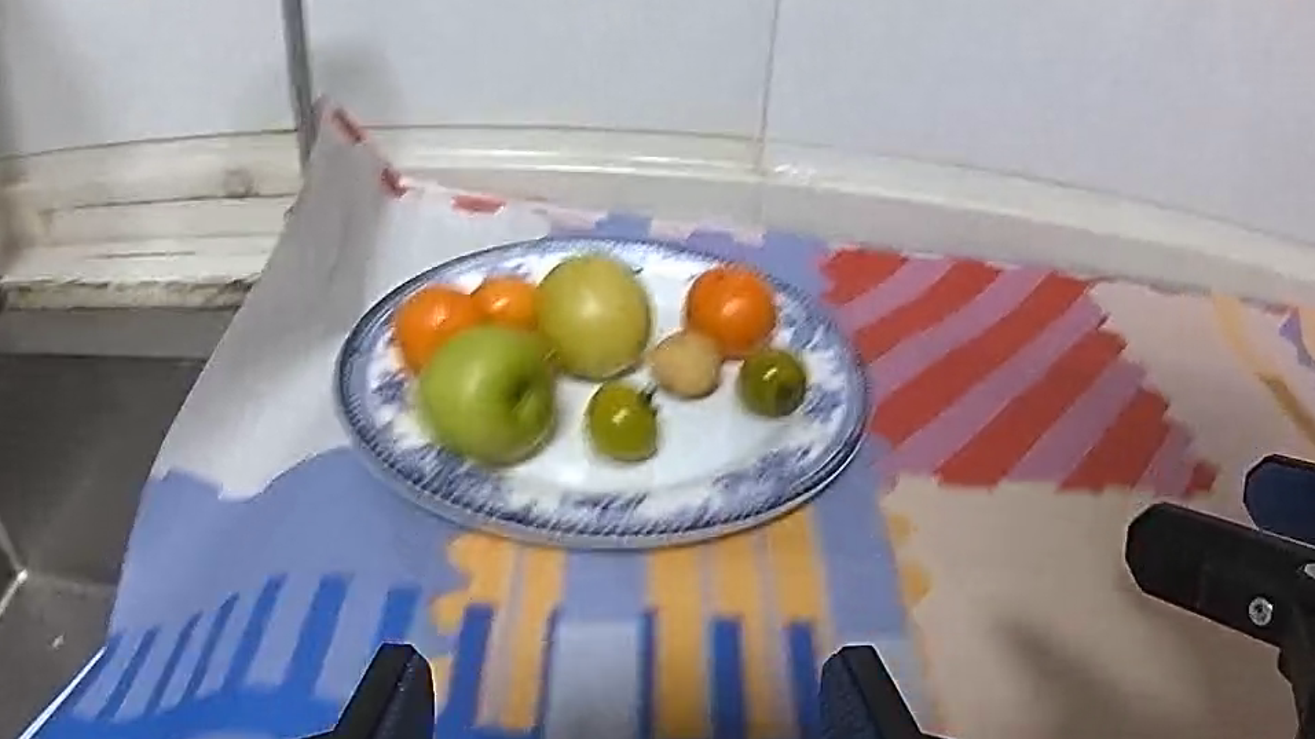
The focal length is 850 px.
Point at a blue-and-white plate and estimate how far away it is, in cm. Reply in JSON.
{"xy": [722, 472], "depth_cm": 30.6}
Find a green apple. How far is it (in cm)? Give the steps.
Pixel: (486, 386)
Edges: (487, 325), (487, 463)
Size in pixels = 463 - 325 = 138 px
Real size ≈ 4.8 cm
Distance from the camera = focal length · real size / size in pixels = 850 · 4.8 / 138 = 29.6 cm
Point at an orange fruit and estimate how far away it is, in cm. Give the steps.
Pixel: (731, 304)
Edges: (696, 280), (768, 335)
Size in pixels = √((768 - 696)² + (335 - 280)²) = 91 px
Real size ≈ 3.9 cm
Distance from the camera = focal length · real size / size in pixels = 850 · 3.9 / 91 = 36.4 cm
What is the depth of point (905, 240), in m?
0.456
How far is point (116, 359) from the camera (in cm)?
39.3
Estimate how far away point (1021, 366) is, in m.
0.387
